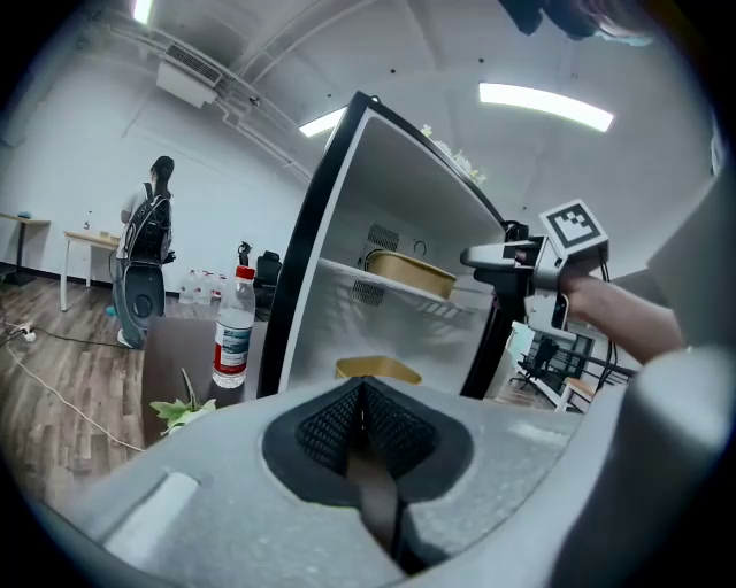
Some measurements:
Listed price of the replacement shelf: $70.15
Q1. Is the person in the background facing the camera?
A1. No, the person has their back to the camera.

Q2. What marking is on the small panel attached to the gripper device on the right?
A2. A black-and-white square marker pattern

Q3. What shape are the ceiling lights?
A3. They are long, narrow strips.

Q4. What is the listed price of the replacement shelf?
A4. $70.15

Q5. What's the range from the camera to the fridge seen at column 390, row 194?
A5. 0.322 m

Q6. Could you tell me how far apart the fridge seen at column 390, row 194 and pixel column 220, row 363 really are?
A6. 0.452 m

